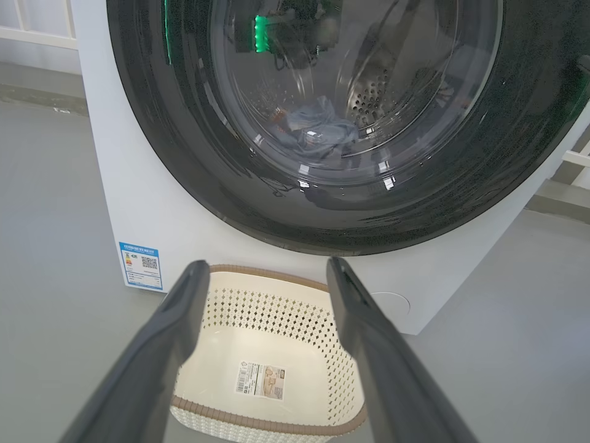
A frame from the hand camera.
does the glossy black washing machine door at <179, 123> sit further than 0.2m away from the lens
Yes
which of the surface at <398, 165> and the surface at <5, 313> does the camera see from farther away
surface at <5, 313>
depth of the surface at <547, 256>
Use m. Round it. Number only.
1.01
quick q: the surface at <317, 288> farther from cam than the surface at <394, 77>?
Yes
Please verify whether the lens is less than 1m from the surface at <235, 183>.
Yes
